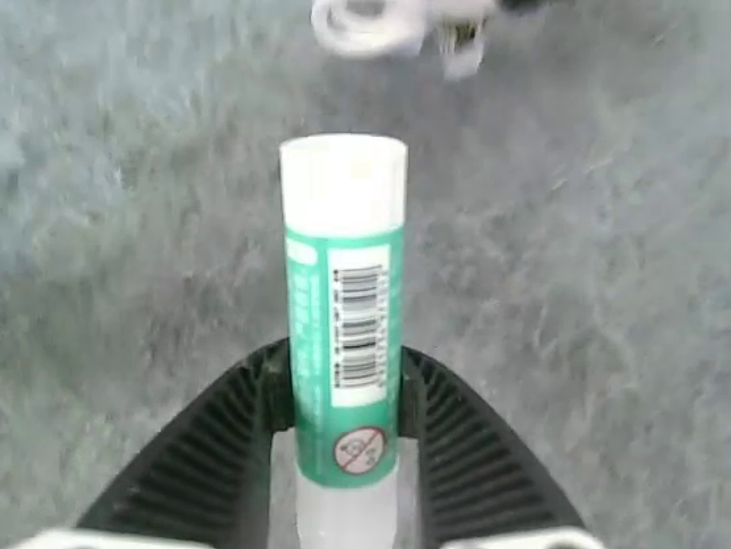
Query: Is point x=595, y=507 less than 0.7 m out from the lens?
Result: yes
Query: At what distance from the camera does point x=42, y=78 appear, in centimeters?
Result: roughly 25.5 cm
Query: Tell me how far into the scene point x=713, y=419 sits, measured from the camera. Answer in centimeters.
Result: roughly 30.7 cm
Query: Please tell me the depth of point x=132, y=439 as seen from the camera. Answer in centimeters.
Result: roughly 26.0 cm
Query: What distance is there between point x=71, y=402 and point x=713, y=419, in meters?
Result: roughly 0.310 m
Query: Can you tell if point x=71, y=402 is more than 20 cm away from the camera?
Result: yes
